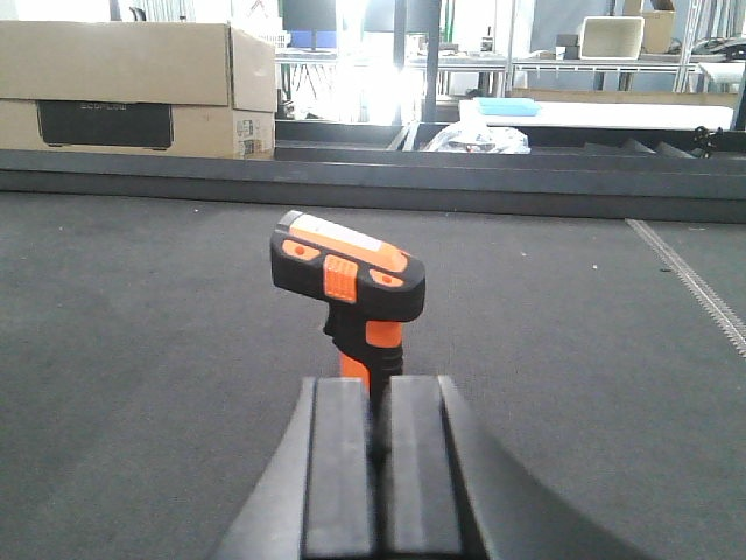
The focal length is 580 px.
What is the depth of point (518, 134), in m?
1.71
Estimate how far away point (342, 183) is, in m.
1.00
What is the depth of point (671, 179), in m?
0.92
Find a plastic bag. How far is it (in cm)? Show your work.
Pixel: (464, 137)
Edge pixels: (436, 136), (527, 138)
Size in the image = √((527 − 436)² + (138 − 136)²) = 91 px
Actual size ≈ 26.6 cm
Distance = focal length × actual size ÷ size in the image = 580 × 26.6 ÷ 91 = 169.5 cm
